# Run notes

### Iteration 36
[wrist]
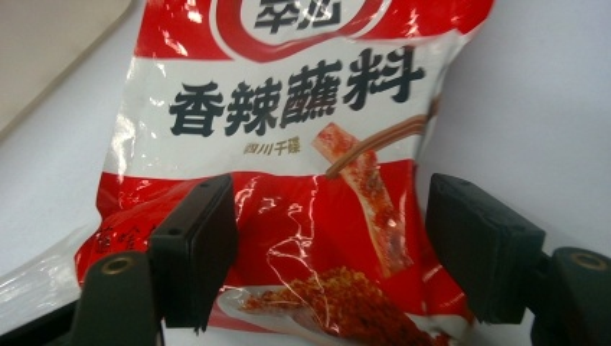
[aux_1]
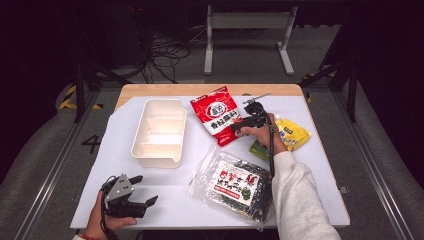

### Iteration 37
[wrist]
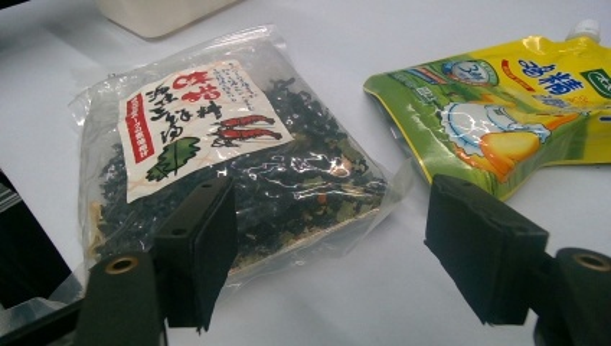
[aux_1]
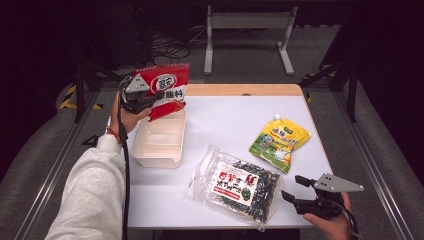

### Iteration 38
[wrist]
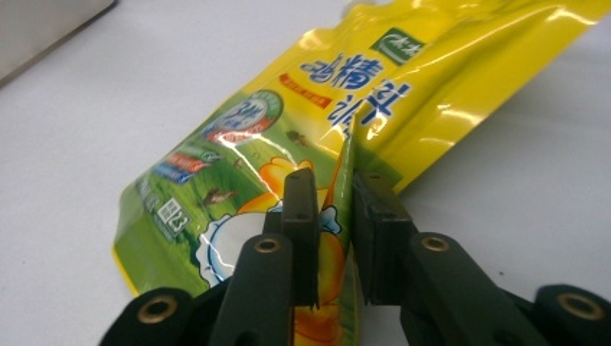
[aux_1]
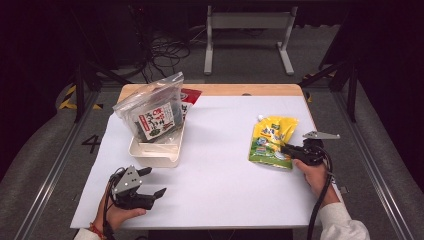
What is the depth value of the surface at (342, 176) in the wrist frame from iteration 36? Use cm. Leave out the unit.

8.9

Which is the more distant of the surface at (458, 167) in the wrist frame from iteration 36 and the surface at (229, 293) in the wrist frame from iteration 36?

surface at (458, 167) in the wrist frame from iteration 36

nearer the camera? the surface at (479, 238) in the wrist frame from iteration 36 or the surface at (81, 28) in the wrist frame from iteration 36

surface at (479, 238) in the wrist frame from iteration 36

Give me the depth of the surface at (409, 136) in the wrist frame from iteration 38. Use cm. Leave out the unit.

10.5

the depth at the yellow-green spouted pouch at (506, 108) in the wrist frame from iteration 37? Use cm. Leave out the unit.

18.9

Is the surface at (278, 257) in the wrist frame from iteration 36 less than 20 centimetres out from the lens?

yep

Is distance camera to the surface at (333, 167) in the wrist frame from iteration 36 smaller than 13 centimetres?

yep

